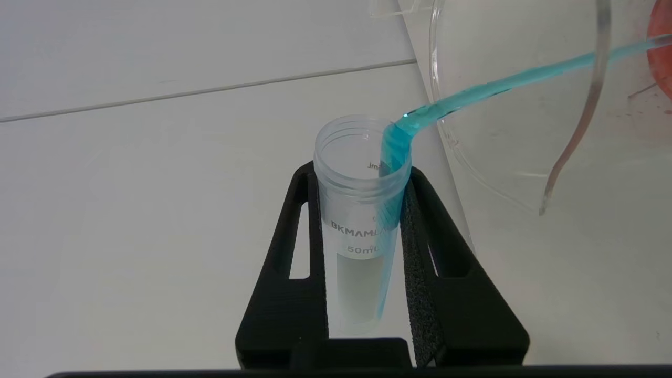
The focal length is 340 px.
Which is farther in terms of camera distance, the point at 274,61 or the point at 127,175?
the point at 274,61

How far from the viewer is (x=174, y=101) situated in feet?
1.220

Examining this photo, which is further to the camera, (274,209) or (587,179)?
(274,209)

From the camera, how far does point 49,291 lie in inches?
12.50

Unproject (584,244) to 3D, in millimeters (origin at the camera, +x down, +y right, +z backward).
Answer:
(40, 173, -230)

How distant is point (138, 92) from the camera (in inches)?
14.63

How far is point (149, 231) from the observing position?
33.7 centimetres

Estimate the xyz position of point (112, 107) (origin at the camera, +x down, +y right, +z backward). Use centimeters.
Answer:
(-8.6, -23.9, -36.5)

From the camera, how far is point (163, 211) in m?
0.343

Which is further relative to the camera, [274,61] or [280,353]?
[274,61]

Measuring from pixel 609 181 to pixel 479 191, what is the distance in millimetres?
160

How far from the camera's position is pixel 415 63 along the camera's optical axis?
40.7 cm

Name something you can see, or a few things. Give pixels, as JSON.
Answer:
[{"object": "clear test tube", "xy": [362, 209]}]

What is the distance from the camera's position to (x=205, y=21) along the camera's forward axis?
398mm

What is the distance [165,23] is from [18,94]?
17.2cm

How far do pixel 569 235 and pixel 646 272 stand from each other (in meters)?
0.055

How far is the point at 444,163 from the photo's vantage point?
38.3 cm

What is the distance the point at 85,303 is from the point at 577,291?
1.376ft
